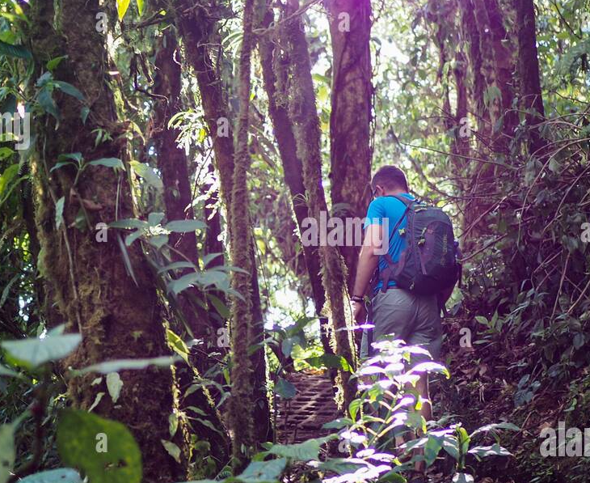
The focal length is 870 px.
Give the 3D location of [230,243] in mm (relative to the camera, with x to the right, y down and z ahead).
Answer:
(-286, 8, 3918)

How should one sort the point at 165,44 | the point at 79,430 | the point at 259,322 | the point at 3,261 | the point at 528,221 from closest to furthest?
the point at 79,430
the point at 259,322
the point at 3,261
the point at 165,44
the point at 528,221

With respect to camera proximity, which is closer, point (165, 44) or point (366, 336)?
point (366, 336)

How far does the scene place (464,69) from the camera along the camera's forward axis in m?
10.1

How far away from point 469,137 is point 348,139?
2377 millimetres

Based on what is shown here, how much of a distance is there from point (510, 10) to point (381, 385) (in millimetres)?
8073

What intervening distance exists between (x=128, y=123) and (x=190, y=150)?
3.14m

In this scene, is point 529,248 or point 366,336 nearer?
point 366,336

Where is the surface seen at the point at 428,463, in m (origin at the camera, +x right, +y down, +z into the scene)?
(0.52, 0.86, 3.33)

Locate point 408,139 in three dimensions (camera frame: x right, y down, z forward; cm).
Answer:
(170, -152, 1294)

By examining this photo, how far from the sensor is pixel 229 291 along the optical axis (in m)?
3.23

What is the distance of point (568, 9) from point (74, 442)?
8.65m

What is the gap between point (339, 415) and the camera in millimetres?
5517

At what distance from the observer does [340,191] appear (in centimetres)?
698

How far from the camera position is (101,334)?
10.1 ft

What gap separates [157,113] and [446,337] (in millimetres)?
3596

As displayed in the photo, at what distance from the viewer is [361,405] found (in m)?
3.52

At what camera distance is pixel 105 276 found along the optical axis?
124 inches

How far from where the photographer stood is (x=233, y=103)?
288 inches

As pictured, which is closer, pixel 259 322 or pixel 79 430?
pixel 79 430

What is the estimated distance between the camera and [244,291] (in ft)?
12.0

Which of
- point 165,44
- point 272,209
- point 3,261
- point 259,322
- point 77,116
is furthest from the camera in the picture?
point 272,209

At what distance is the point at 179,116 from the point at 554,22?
7.58 meters
